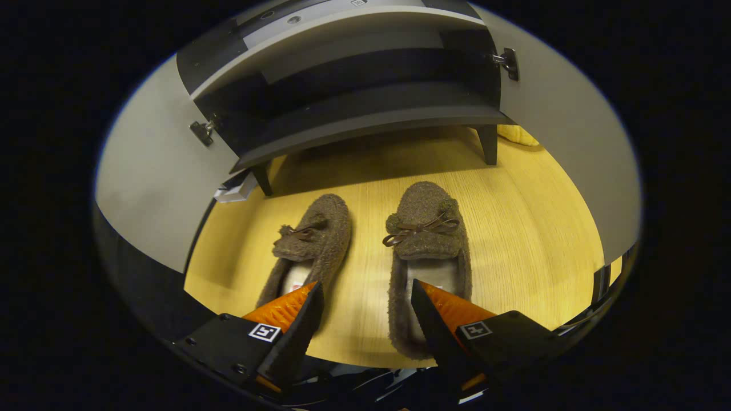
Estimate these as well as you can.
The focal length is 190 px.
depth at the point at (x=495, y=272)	17.2 centimeters.
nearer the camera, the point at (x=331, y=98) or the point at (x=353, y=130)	The point at (x=353, y=130).
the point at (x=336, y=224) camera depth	21.9 centimeters.
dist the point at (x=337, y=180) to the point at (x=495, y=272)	30.8 centimeters.
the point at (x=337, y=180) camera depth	33.5 centimeters.
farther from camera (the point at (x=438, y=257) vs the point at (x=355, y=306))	The point at (x=355, y=306).
